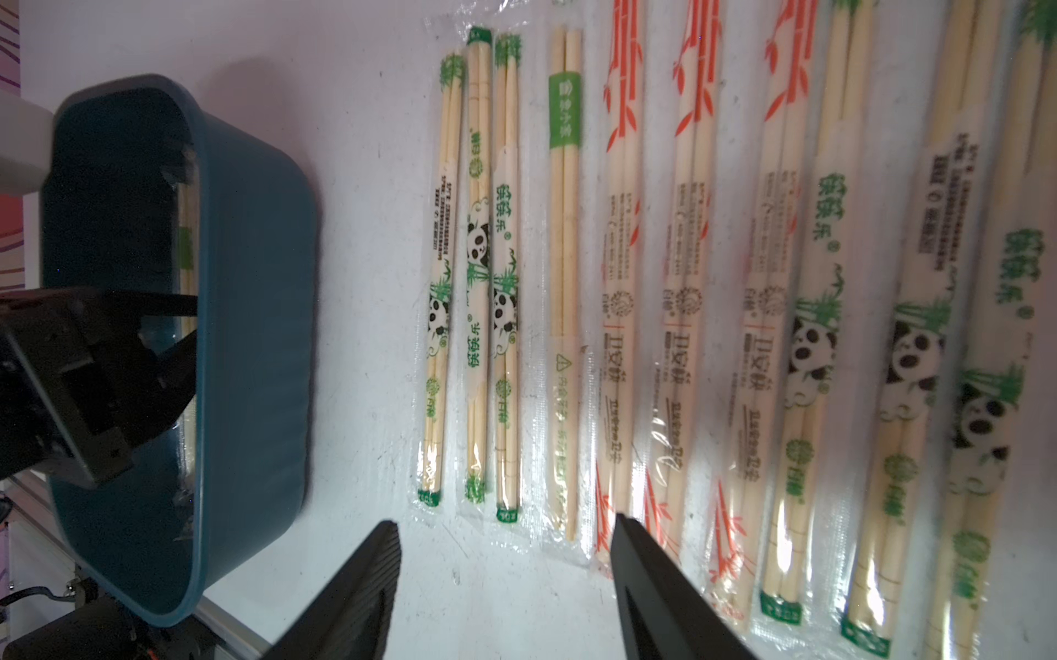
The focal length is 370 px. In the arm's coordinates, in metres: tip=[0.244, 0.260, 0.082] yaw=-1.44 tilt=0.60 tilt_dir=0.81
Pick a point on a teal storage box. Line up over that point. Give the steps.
Teal storage box: at (126, 125)
Spot straight below the gripper: (579, 457)
Offset right in the picture: about -0.237 m
Offset up in the picture: about 0.151 m
Picture right, in the arm's axes = (cos(yaw), sin(yaw)) = (cos(-1.44), sin(-1.44)) = (0.130, -0.991)
Picture up, in the arm's axes = (-sin(yaw), cos(yaw)) = (0.991, 0.130)
Move = offset right * picture right + offset up * picture up = -0.237 * (0.130, -0.991) + 0.151 * (0.991, 0.130) = (0.119, 0.254) m
Target = tip + move = (0.244, 0.260) + (0.119, 0.254) = (0.363, 0.514) m
Length of the move = sqrt(0.119^2 + 0.254^2) = 0.280 m
Lined up before moving (within 0.02 m)? 0.280 >= 0.02, so no
